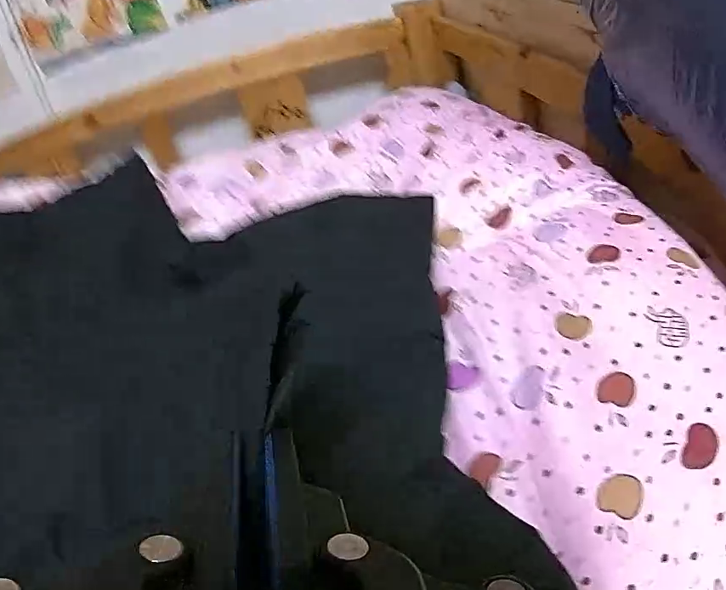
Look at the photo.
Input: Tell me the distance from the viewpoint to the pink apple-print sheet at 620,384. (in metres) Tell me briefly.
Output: I'd estimate 0.181 m.
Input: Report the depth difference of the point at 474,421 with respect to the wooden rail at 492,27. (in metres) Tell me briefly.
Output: Around -0.443 m, I think.
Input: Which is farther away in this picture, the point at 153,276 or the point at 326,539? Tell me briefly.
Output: The point at 153,276.
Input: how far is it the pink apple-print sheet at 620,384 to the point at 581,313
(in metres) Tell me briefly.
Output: About 0.044 m, straight-line.
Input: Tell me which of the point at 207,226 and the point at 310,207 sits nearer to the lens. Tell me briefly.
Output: I'd say the point at 310,207.
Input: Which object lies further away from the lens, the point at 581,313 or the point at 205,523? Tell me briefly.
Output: The point at 581,313 is the more distant one.
